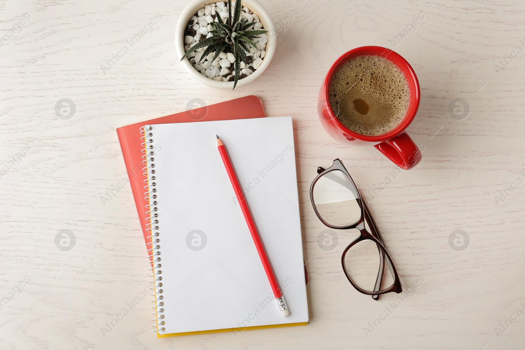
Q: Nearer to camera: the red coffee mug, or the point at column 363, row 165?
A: The red coffee mug
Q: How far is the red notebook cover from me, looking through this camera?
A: 16.4 in
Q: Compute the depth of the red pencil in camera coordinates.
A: 15.9 in
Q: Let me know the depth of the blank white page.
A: 16.0 in
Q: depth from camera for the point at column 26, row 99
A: 16.5 in
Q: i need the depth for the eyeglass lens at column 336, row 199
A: 16.4 in
